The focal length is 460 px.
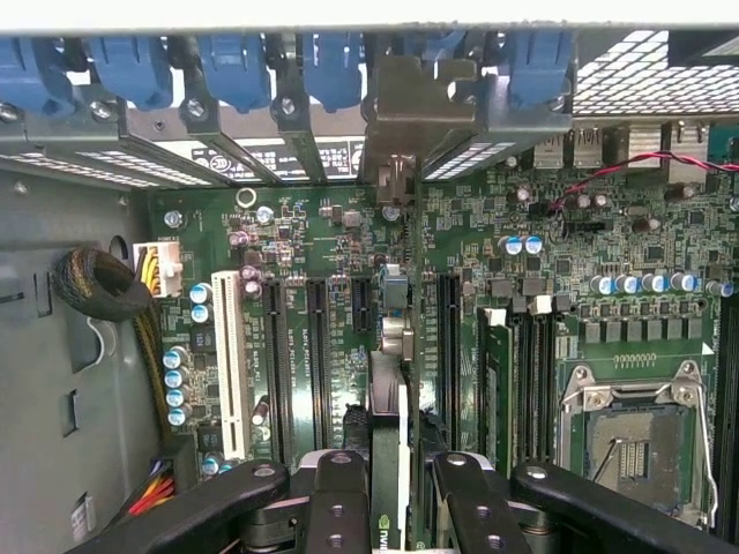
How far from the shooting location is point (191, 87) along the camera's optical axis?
99 millimetres

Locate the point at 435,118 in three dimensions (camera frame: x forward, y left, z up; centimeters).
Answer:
(10.1, -1.5, 3.7)

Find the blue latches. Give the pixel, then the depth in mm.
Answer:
[231, 64], 87 mm

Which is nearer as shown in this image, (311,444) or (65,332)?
(65,332)

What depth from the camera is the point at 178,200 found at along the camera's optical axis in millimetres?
208

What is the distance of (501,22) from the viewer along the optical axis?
6.3cm

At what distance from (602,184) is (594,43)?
0.125 m

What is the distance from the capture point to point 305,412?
220 millimetres

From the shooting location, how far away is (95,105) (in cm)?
9.7

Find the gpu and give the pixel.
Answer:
[390, 381]

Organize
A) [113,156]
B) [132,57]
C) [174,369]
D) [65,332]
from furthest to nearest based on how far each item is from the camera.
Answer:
[174,369]
[65,332]
[113,156]
[132,57]

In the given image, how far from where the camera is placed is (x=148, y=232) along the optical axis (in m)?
0.211

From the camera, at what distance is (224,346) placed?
20.5cm

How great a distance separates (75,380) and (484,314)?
0.167 metres

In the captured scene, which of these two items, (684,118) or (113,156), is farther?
(684,118)

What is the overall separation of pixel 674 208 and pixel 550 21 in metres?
0.199

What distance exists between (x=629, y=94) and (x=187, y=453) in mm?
229

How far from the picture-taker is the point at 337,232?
8.39 inches

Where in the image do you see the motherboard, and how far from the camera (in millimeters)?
[648,277], 218 millimeters

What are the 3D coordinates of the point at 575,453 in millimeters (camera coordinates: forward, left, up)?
(228, -105, -86)
